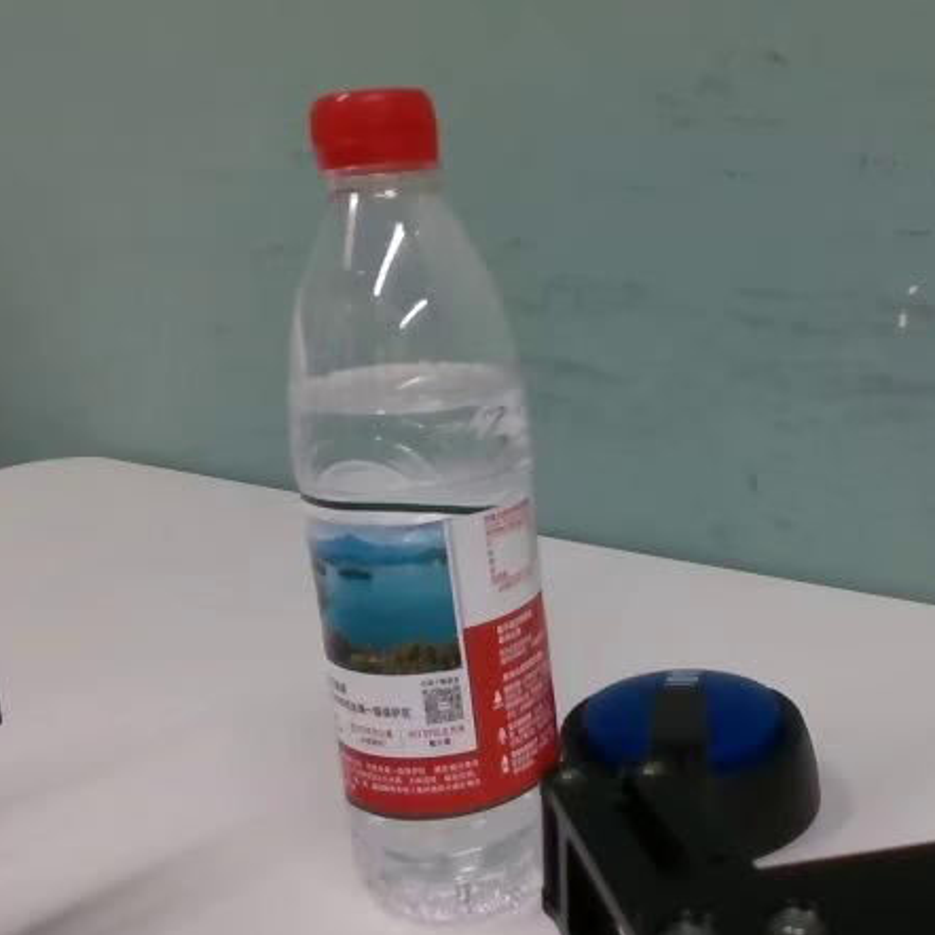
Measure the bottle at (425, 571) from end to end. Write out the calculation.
True span: about 22.0 cm
Opposite edges: (369, 91), (466, 917)
Apparent span = sqrt((466 - 369)^2 + (917 - 91)^2) = 832 px
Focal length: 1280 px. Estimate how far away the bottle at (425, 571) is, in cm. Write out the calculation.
Distance = focal length * true span / apparent span = 1280 * 22.0 / 832 = 33.8 cm
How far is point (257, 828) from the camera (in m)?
0.423
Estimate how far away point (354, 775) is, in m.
0.354
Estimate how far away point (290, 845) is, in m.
0.411
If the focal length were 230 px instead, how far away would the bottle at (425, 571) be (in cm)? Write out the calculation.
Distance = focal length * true span / apparent span = 230 * 22.0 / 832 = 6.1 cm
